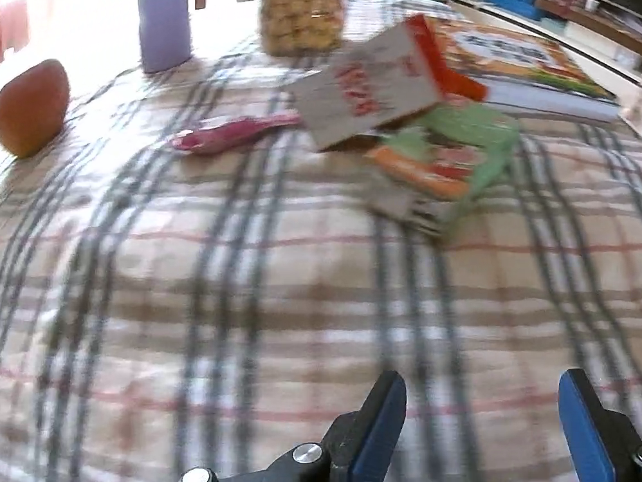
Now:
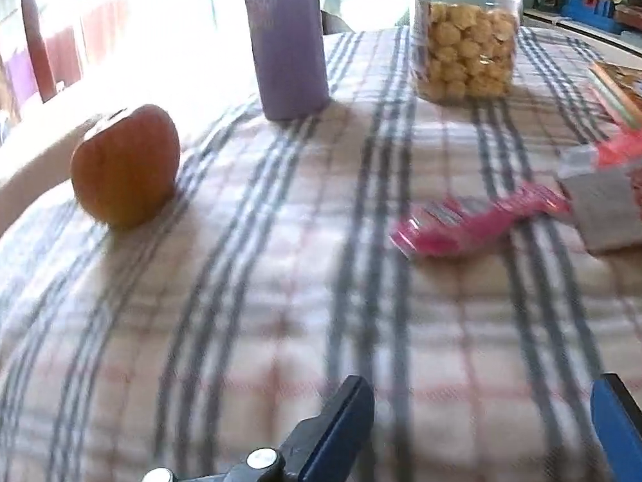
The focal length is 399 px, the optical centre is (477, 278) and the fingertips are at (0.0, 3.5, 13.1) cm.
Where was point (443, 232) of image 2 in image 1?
[197, 134]
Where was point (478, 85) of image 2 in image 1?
[306, 38]
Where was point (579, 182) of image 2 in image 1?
[300, 86]
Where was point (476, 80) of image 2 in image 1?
[304, 33]
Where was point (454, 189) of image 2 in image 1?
[242, 113]
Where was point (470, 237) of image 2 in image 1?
[216, 137]
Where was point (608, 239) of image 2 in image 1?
[331, 137]
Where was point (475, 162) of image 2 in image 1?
[268, 94]
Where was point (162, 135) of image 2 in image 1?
[55, 84]
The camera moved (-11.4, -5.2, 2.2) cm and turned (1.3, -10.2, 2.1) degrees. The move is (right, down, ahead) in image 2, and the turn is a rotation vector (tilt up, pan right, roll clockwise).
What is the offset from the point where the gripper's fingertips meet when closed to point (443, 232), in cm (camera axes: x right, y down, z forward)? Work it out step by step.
Same point in image 1: (197, 134)
Lens distortion: too large to triangulate
Depth by eye: about 18.4 cm
Right of the camera = (x - centre x) * depth / focal length = (443 - 477) * 18.4 / 399 = -1.6 cm
Down from the camera = (y - centre y) * depth / focal length = (232 - 278) * 18.4 / 399 = -2.1 cm
From the fingertips = (right, down, depth) - fingertips = (-1.6, -2.1, 18.4) - (0.0, 3.5, 13.1) = (-1.6, -5.6, 5.3) cm
Between the fingers? no
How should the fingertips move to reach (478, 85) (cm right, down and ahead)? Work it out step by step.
Same point in image 1: (306, 38)
Lens distortion: too large to triangulate
Depth by eye: about 30.6 cm
Right of the camera: about 0.1 cm
Down from the camera: about -16.2 cm
From the fingertips = (right, down, depth) - fingertips = (0.1, -16.2, 30.6) - (0.0, 3.5, 13.1) = (0.1, -19.7, 17.5) cm
Between the fingers? no
